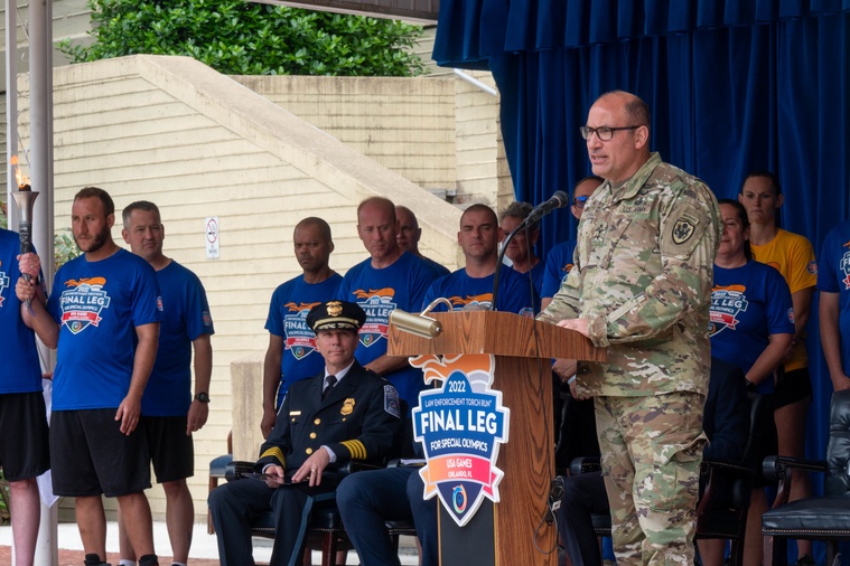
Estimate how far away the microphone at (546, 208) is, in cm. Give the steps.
Edge pixels: (524, 220), (567, 194)
Real span across the view: about 14.3 cm
Span in pixels = sqrt((567 - 524)^2 + (220 - 194)^2) = 50 px
Focal length: about 3370 px
Depth = focal length * real span / span in pixels = 3370 * 14.3 / 50 = 963.8 cm
